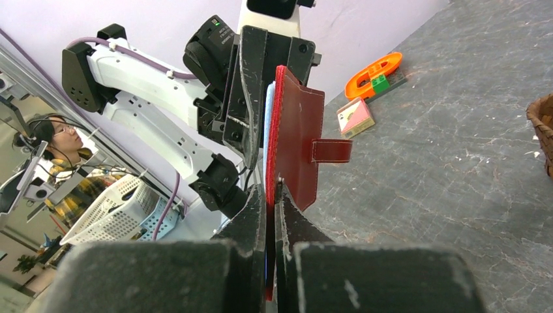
fingertips to the basket at x=540, y=109, forward component along the tool axis only? Give it in centimetres.
About 10.5 centimeters.
Looking at the gripper, is the basket at x=540, y=109 off to its left or its right?
Right.
